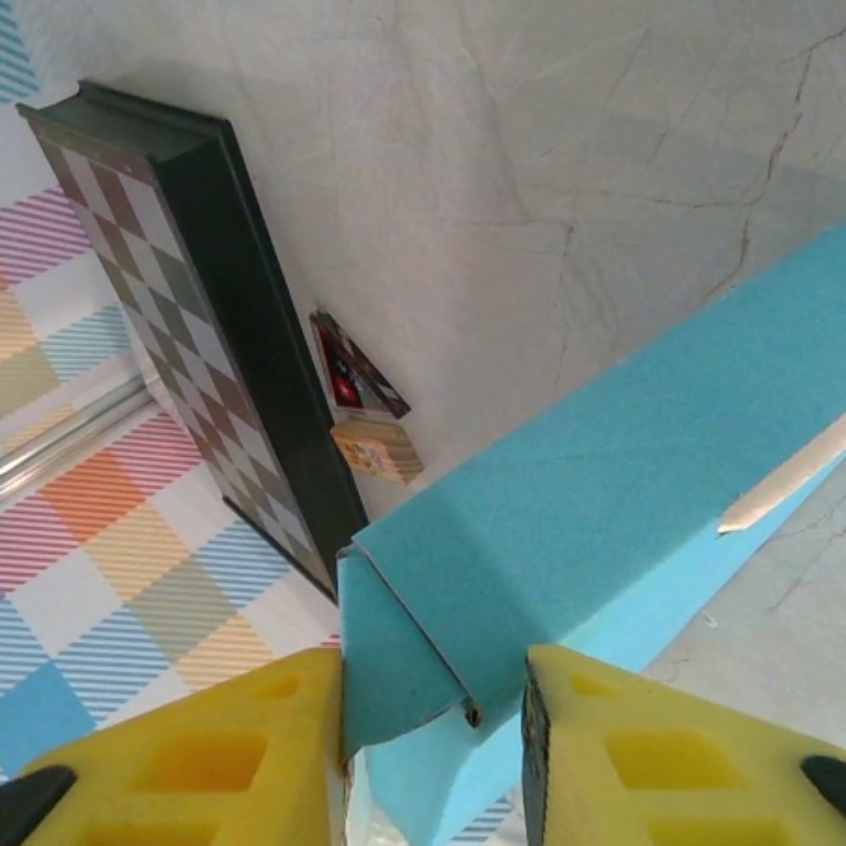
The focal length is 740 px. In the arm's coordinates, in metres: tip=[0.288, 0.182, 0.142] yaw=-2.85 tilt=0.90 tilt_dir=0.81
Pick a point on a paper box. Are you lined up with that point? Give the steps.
Paper box: at (591, 531)
Going straight down, the gripper lands at: (488, 633)
Offset right in the picture: about 0.000 m
Offset up in the picture: about 0.002 m
Picture right, in the arm's axes = (cos(yaw), sin(yaw)) = (cos(-2.85), sin(-2.85)) = (-0.958, -0.287)
Picture up, in the arm's axes = (-sin(yaw), cos(yaw)) = (0.287, -0.958)
Move = offset right * picture right + offset up * picture up = 0.000 * (-0.958, -0.287) + 0.002 * (0.287, -0.958) = (0.001, -0.002) m
Goal = tip + move = (0.288, 0.182) + (0.001, -0.002) = (0.289, 0.180) m
Distance to move = sqrt(0.001^2 + (-0.002)^2) = 0.002 m
Lined up (within 0.02 m)? 0.002 < 0.02, so yes
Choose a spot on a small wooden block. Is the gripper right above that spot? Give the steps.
Small wooden block: at (376, 447)
Going straight down, the gripper lands at: (488, 633)
Offset right in the picture: about -0.171 m
Offset up in the picture: about -0.216 m (measured parallel to the ground, though from here the point appears above the landing spot)
Picture right, in the arm's axes = (cos(yaw), sin(yaw)) = (cos(-2.85), sin(-2.85)) = (-0.958, -0.287)
Picture up, in the arm's axes = (-sin(yaw), cos(yaw)) = (0.287, -0.958)
Move = offset right * picture right + offset up * picture up = -0.171 * (-0.958, -0.287) + (-0.216) * (0.287, -0.958) = (0.102, 0.256) m
Goal = tip + move = (0.288, 0.182) + (0.102, 0.256) = (0.390, 0.438) m
Distance to move = sqrt(0.102^2 + 0.256^2) = 0.276 m
Lined up (within 0.02 m)? 0.276 >= 0.02, so no
